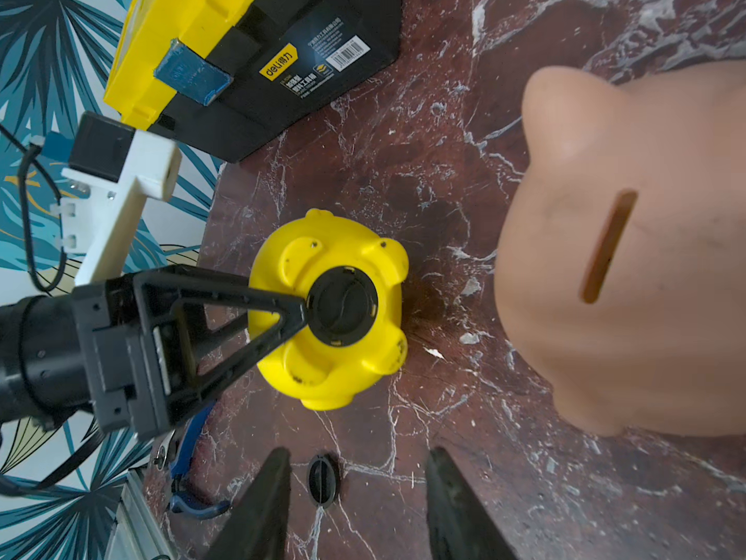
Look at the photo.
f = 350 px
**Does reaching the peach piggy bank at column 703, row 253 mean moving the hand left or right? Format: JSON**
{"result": "right"}

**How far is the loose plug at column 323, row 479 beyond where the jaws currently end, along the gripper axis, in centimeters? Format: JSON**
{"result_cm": 12.1}

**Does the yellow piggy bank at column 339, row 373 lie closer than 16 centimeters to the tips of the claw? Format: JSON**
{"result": true}

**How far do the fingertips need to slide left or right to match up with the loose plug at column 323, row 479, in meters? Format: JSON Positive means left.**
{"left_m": 0.027}

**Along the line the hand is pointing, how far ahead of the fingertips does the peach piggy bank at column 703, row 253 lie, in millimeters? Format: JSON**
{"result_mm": 18}

